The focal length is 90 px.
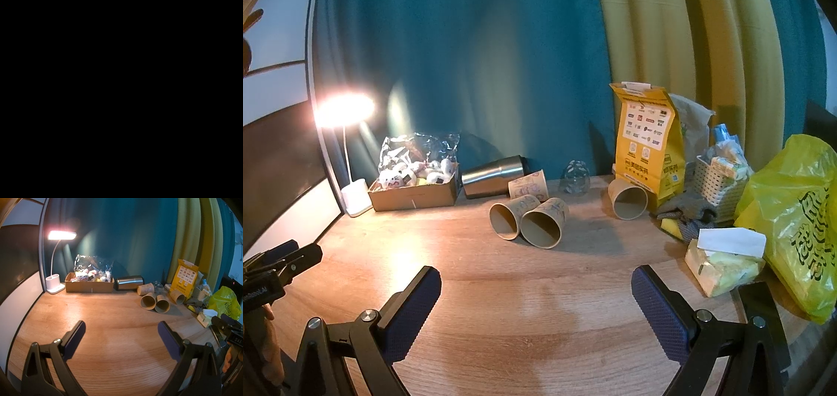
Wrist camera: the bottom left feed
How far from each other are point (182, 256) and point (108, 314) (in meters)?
0.661

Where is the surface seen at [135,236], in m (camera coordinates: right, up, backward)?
(0.082, 0.351, -0.454)

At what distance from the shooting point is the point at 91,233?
15.21 inches

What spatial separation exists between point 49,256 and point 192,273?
32.91 inches

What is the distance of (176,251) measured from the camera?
542 millimetres

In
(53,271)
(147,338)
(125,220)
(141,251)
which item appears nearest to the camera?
(147,338)

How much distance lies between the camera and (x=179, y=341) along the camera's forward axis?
0.069 meters

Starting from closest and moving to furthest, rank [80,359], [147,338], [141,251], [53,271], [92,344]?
[80,359]
[92,344]
[147,338]
[53,271]
[141,251]

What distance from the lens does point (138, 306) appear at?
0.437 m

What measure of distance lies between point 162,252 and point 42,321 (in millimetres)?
755

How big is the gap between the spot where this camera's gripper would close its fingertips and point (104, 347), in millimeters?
160

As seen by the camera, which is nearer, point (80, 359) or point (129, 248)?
point (80, 359)

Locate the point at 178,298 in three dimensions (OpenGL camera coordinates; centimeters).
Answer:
(36.6, -1.0, -51.9)

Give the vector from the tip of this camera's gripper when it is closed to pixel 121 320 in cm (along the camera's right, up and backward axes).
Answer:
(0.1, -5.3, -21.0)

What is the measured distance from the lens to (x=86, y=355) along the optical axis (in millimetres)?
205

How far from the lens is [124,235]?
44.4 centimetres

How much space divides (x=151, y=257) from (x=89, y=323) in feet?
1.727

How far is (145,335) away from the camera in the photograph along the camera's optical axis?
29.6 cm

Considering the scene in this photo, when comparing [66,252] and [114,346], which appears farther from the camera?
[66,252]

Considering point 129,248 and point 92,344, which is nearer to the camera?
point 92,344

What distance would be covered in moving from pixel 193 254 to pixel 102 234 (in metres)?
0.699

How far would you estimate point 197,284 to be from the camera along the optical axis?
19.44 inches

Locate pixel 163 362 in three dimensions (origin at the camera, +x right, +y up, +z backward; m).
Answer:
(0.125, -0.193, -0.209)

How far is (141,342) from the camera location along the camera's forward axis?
0.889ft

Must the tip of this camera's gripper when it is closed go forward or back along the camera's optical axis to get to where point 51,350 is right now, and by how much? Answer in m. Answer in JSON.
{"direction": "back", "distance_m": 0.077}

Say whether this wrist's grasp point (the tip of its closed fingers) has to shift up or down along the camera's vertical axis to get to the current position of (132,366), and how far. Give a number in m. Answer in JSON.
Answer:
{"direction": "down", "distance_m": 0.147}

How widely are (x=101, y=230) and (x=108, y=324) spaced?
0.458 metres
